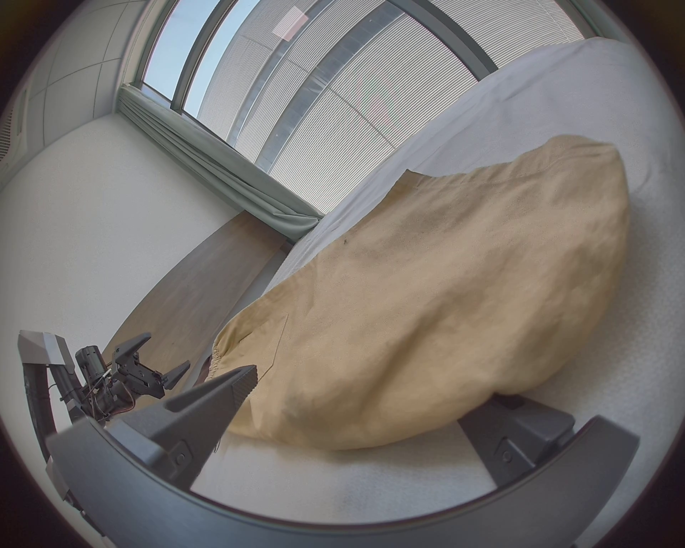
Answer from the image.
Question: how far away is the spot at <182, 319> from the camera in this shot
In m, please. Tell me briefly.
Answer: Depth: 0.691 m.

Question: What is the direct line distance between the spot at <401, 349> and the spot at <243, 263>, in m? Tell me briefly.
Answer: 1.167 m or so.

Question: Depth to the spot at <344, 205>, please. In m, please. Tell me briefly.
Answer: 0.709 m.

